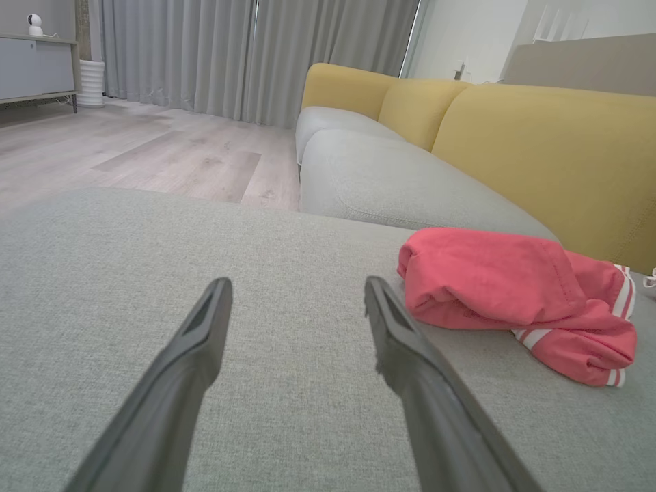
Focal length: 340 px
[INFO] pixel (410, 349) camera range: 7.7 centimetres
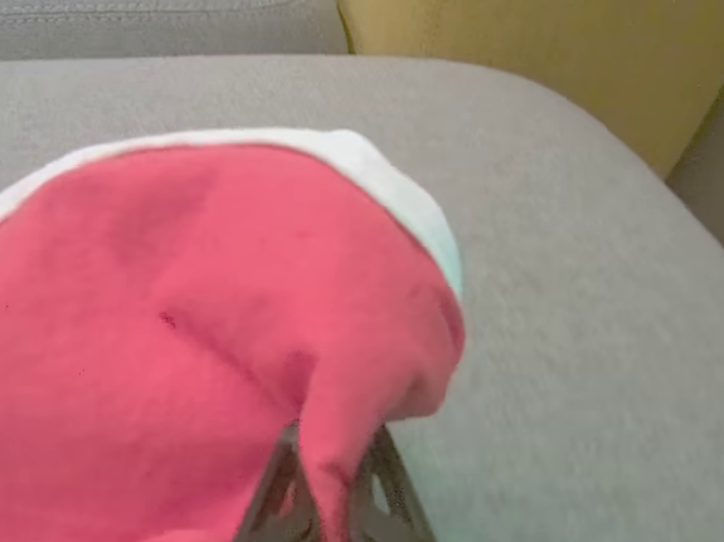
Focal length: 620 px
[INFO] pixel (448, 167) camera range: 28.9 centimetres
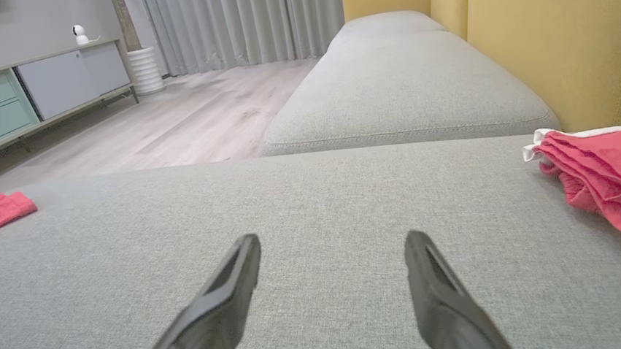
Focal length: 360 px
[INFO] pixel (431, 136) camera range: 62.3 centimetres
